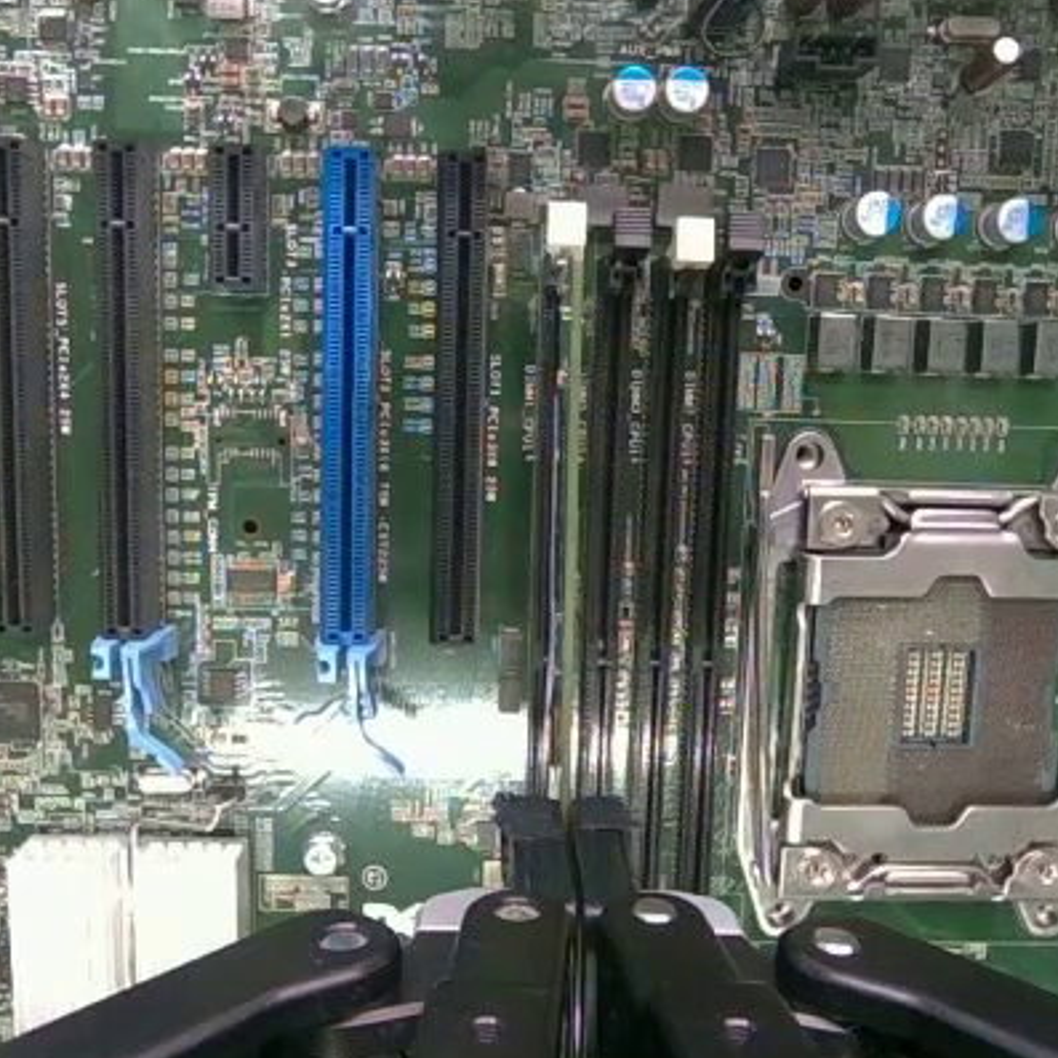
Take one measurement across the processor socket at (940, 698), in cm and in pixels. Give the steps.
Real size ≈ 8.3 cm
Edge pixels: (939, 895), (943, 488)
Apparent size = √((943 - 939)² + (895 - 488)²) = 407 px
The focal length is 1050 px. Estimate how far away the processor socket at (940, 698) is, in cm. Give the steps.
Depth = focal length · real size / apparent size = 1050 · 8.3 / 407 = 21.4 cm
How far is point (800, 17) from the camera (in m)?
0.193
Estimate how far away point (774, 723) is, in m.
0.209
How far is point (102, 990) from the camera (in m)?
0.203
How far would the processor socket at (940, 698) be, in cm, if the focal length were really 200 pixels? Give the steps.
Depth = focal length · real size / apparent size = 200 · 8.3 / 407 = 4.1 cm
